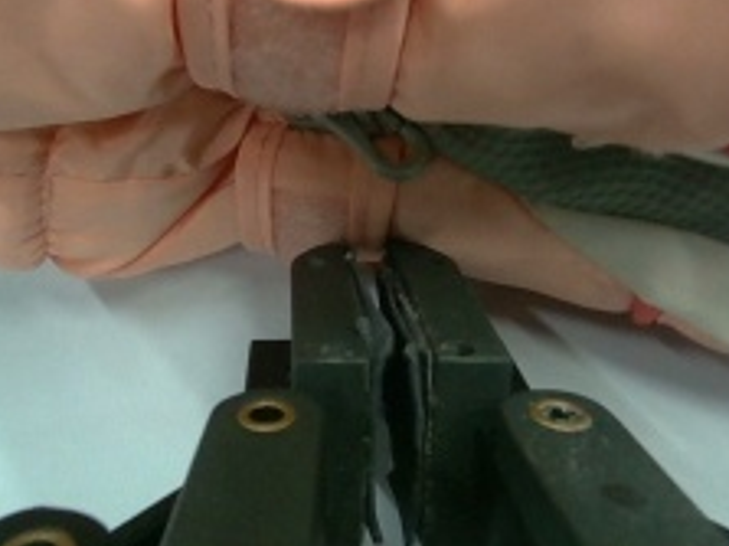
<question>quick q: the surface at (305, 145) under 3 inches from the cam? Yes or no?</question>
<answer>no</answer>
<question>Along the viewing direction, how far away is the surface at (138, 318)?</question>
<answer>I'd estimate 5.0 inches.</answer>
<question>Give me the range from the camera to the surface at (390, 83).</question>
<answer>3.5 inches, roughly.</answer>
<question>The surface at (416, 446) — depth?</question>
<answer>Around 3.1 inches.</answer>
